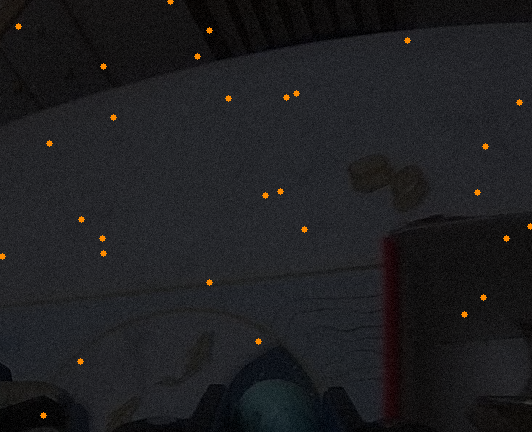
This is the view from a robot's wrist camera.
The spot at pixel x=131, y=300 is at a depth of sixteen inches.
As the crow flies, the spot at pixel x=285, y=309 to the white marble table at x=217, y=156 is seven inches.
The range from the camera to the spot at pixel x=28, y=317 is eighteen inches.
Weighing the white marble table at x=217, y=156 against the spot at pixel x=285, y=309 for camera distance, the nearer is the spot at pixel x=285, y=309.
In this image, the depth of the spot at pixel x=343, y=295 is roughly fourteen inches.
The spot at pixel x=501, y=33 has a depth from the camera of nineteen inches.
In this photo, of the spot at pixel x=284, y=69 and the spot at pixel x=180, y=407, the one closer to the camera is the spot at pixel x=180, y=407.
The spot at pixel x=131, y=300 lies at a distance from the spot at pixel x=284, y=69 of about eleven inches.
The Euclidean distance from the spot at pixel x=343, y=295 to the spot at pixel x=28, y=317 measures eleven inches.
